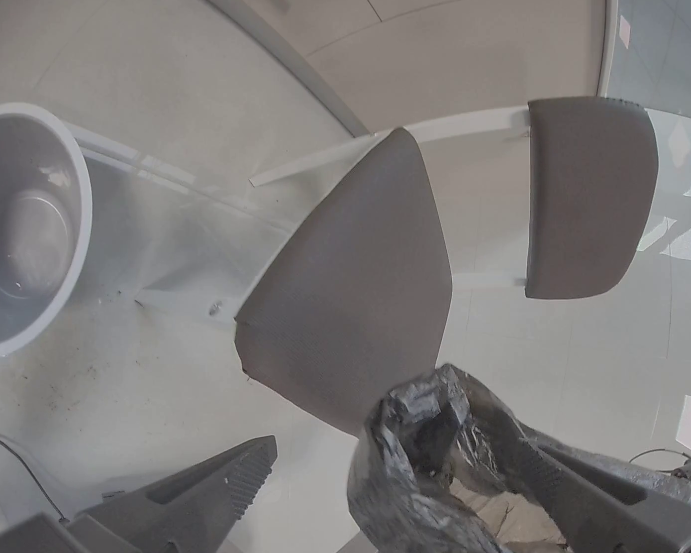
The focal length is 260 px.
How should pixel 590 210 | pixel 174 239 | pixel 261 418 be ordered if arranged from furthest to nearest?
pixel 261 418 > pixel 174 239 > pixel 590 210

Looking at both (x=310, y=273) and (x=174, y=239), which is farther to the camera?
(x=174, y=239)

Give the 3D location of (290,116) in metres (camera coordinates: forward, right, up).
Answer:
(0.703, -0.171, 0.464)

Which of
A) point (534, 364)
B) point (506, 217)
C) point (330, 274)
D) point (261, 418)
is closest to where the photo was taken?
point (330, 274)

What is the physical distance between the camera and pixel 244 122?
59.1 centimetres

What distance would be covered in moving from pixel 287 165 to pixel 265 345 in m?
0.470

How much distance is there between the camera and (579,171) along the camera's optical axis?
0.258m

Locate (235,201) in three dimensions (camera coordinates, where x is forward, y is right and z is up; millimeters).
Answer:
(597, -263, 179)

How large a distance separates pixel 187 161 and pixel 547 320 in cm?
118.1

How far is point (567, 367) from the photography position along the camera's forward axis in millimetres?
679

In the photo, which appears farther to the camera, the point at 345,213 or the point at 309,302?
the point at 345,213

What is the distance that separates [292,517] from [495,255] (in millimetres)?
1265

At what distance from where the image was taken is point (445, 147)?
788 mm

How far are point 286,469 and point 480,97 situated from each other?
122.7 cm

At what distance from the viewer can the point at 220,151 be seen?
1.816ft

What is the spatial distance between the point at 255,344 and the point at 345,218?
4.89 inches

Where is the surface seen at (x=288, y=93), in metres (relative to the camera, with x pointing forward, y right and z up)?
(0.686, -0.180, 0.535)

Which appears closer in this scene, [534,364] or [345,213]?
[345,213]

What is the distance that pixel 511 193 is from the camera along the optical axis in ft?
2.965

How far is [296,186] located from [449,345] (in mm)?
816

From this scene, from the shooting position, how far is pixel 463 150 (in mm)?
769

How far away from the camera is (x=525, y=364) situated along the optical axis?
775mm

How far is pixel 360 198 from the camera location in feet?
0.778
